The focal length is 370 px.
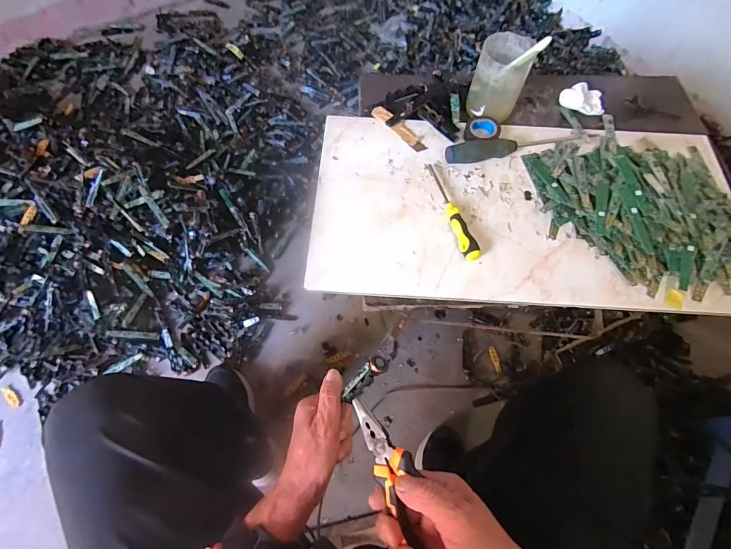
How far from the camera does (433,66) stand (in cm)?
118.0

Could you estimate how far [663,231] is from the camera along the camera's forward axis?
0.461m

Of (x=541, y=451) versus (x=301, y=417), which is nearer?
(x=301, y=417)

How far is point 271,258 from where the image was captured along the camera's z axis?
3.075 feet

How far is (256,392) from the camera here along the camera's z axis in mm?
807

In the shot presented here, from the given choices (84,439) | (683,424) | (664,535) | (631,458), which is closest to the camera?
(84,439)

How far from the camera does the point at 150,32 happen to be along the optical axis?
1.205 m

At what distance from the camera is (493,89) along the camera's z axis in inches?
20.55

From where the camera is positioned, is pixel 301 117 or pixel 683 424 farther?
pixel 301 117

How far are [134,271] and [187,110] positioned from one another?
52.9 centimetres

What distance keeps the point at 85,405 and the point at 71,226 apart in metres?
0.623

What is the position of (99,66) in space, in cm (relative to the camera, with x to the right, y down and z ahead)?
(-81.3, -63.6, 113.0)

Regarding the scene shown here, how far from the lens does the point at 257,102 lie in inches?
43.65

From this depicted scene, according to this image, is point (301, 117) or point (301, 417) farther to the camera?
point (301, 117)

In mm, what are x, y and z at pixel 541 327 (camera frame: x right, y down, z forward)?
(418, 125, 875)

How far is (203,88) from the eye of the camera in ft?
3.674

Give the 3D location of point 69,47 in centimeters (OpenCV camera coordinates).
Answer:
(-92.7, -71.1, 115.8)

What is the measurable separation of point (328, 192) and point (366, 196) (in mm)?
53

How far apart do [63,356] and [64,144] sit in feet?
1.555

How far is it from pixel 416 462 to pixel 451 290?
464 mm

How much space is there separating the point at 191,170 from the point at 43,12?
0.721 meters

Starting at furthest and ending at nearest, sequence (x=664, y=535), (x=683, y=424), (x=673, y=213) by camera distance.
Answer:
(x=683, y=424), (x=664, y=535), (x=673, y=213)

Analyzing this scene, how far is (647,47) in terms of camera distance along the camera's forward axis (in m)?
1.033
